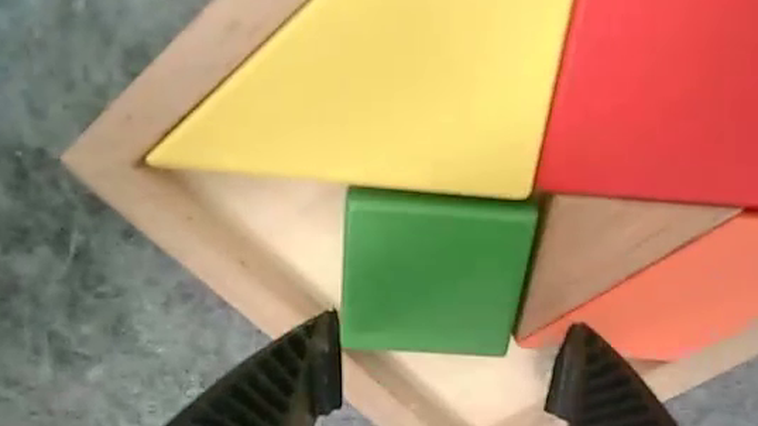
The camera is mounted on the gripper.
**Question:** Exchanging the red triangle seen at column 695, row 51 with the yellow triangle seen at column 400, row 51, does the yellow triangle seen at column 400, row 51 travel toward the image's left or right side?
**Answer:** Right

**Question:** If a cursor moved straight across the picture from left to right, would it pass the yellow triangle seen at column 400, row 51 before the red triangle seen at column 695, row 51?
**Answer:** Yes

